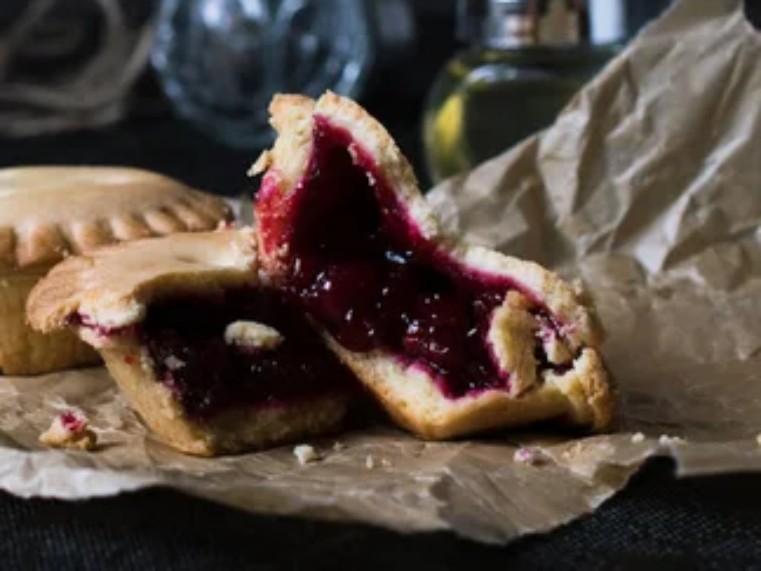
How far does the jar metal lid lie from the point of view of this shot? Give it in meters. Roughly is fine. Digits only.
0.62
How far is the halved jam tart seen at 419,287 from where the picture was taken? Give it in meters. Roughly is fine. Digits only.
0.50
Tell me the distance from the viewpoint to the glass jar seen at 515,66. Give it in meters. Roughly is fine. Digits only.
0.63
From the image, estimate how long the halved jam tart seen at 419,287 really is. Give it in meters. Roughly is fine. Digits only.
0.07
